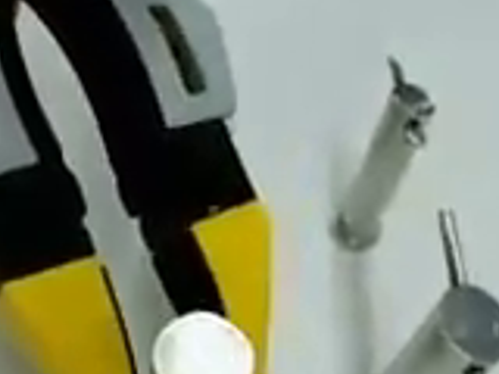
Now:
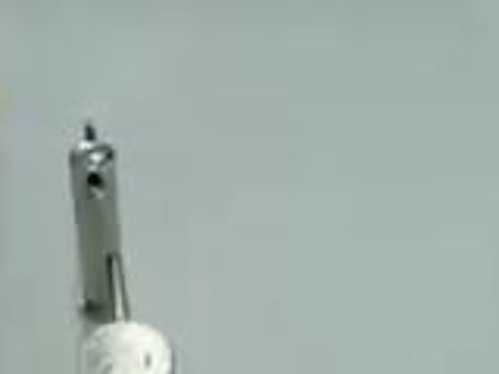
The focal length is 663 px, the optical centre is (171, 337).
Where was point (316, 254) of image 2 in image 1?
out of view
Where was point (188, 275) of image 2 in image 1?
[413, 224]
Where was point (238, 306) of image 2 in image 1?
[456, 267]
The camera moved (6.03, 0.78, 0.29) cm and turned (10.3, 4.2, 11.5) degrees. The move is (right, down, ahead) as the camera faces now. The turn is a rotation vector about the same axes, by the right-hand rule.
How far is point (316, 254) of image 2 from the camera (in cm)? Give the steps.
Same point in image 1: out of view, so can't triangulate
Estimated depth ≈ 24.8 cm
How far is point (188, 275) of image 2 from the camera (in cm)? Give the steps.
Same point in image 1: (413, 224)
Lens distortion: too large to triangulate
Estimated depth ≈ 23.9 cm
